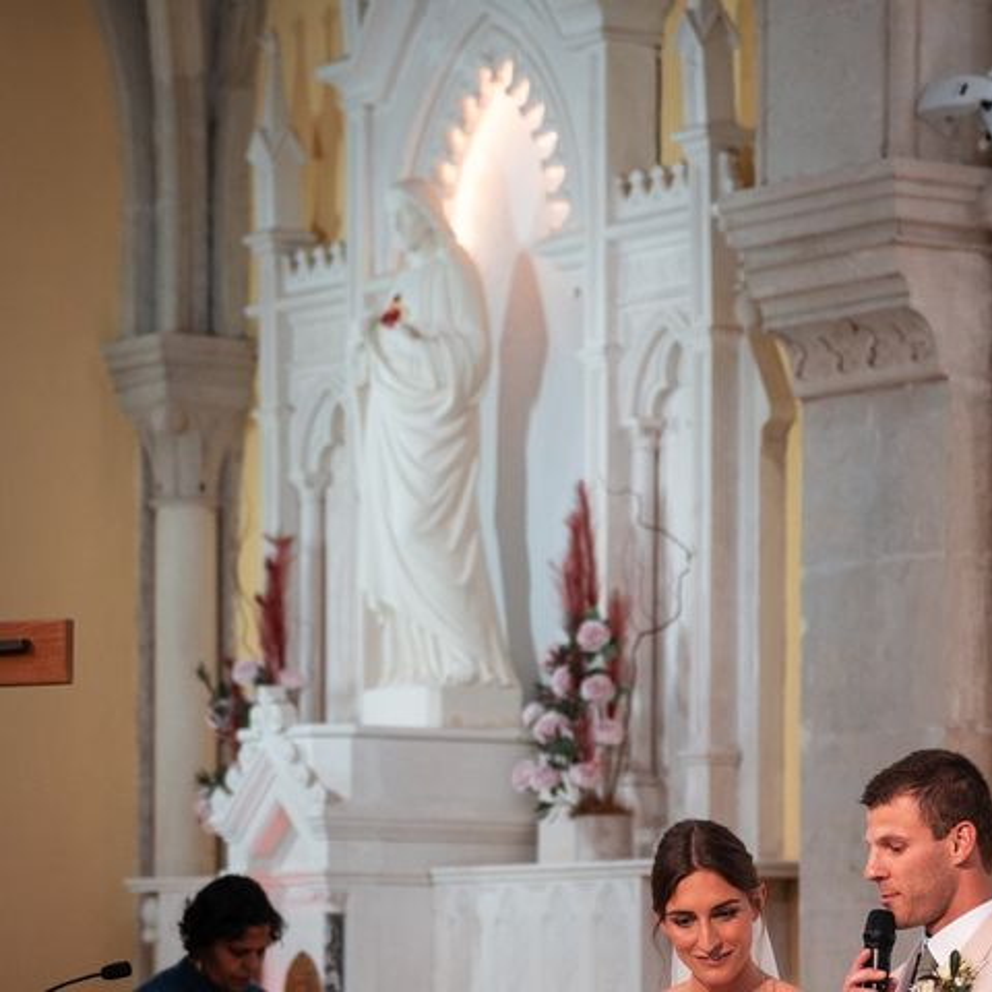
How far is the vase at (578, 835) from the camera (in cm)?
1785.2
